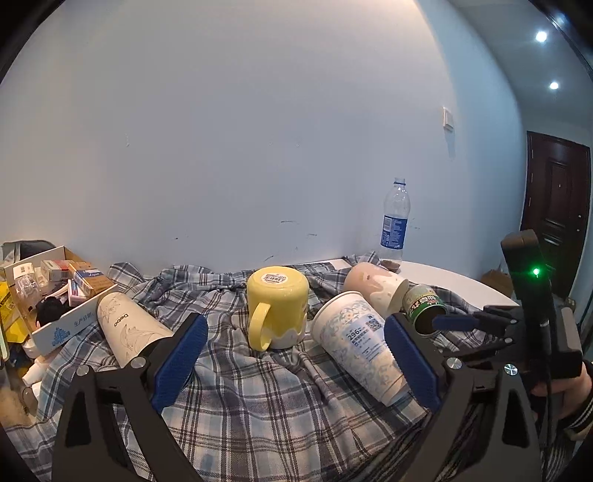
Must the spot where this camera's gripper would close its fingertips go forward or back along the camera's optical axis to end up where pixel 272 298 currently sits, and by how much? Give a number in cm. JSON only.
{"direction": "forward", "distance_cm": 13.6}

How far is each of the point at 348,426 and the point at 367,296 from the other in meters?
0.205

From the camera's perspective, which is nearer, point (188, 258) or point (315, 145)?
point (188, 258)

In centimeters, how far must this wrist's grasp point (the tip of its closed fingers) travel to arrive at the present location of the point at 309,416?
14.3

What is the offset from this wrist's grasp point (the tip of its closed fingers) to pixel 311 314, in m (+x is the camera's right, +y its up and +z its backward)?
(0.025, -0.070, -0.232)

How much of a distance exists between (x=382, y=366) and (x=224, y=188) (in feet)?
1.375

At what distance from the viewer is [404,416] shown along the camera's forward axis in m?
0.178

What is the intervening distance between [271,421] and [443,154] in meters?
0.997

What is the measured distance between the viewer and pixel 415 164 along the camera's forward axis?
26.06 inches

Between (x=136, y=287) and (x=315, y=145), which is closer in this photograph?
(x=136, y=287)

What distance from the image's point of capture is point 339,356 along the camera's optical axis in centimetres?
22.9

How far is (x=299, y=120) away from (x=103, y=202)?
461 millimetres

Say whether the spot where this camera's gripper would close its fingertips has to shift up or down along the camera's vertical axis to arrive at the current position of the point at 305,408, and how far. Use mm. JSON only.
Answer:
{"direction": "down", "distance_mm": 128}

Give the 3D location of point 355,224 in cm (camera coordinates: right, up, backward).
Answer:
(16.8, 7.3, -62.2)

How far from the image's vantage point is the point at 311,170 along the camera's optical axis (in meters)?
0.513

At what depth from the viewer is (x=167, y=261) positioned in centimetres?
43.4

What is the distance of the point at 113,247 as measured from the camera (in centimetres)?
36.6

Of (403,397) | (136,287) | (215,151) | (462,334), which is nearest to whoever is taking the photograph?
(403,397)

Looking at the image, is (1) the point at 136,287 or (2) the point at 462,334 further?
(1) the point at 136,287

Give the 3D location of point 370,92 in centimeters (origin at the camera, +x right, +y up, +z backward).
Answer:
(21.0, 44.3, -50.6)

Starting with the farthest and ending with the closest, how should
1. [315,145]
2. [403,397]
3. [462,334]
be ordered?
[315,145] → [462,334] → [403,397]

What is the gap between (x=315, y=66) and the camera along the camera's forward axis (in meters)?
0.420

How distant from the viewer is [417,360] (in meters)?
0.075

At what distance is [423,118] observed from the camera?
2.033ft

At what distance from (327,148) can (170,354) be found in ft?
1.764

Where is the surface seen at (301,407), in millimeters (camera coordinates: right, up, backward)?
(6, -163, -197)

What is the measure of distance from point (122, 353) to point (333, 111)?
2.002ft
